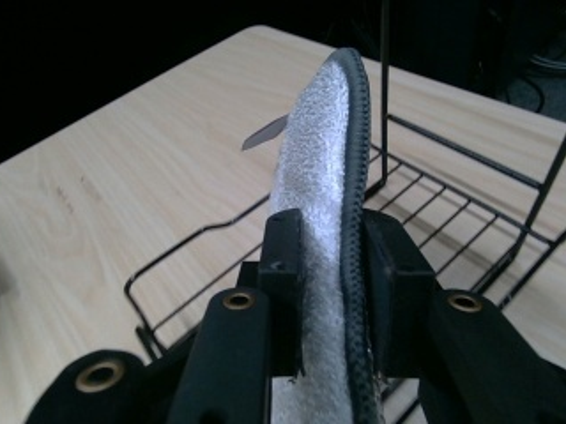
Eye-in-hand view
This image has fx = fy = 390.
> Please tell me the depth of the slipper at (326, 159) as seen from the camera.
10.5 cm
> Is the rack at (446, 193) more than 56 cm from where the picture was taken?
no
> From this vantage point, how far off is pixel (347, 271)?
8.6 cm
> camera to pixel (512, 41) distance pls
117.9 cm
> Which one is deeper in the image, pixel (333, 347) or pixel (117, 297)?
pixel (117, 297)
